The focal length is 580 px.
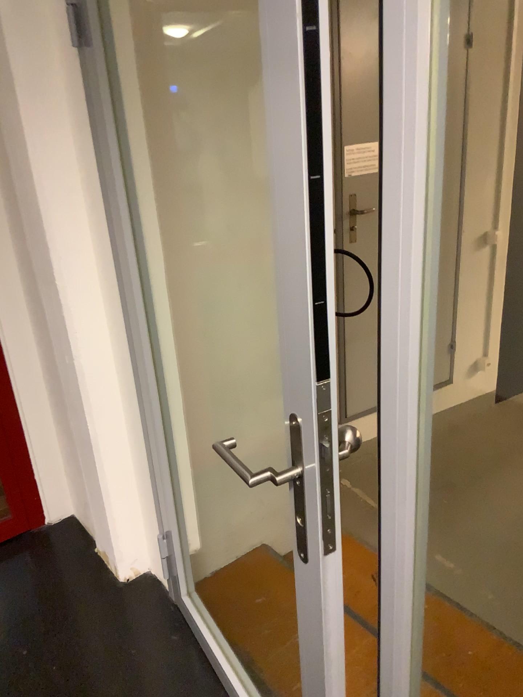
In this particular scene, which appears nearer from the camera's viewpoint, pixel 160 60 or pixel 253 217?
pixel 160 60

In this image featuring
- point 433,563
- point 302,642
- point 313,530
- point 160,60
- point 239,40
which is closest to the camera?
point 313,530

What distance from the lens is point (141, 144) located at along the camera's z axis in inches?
64.5

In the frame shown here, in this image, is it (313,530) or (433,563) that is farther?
(433,563)

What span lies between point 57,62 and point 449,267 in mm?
2491

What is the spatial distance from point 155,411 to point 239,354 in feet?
1.32

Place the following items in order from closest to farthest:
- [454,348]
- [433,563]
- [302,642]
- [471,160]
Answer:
[302,642] → [433,563] → [471,160] → [454,348]

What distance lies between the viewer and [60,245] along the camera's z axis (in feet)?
5.61

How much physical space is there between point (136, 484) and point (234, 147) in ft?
3.90

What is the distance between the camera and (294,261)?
80 cm

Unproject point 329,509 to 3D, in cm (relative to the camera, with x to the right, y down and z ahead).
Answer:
(11, 27, 93)

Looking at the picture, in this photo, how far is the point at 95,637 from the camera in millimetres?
1940

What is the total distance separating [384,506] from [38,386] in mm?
1730

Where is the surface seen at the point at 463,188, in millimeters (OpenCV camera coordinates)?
(1135, -857, 3240)

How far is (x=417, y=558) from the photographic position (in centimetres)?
101

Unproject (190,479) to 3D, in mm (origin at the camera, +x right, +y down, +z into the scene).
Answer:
(-247, 491, 2053)

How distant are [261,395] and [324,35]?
61.5 inches

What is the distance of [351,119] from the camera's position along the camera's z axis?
106 inches

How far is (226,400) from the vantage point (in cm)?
205

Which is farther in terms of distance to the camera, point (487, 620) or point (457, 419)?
point (457, 419)

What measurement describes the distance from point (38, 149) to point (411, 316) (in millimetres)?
1258

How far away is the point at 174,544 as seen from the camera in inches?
76.4

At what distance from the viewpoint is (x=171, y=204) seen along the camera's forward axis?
1.73 meters
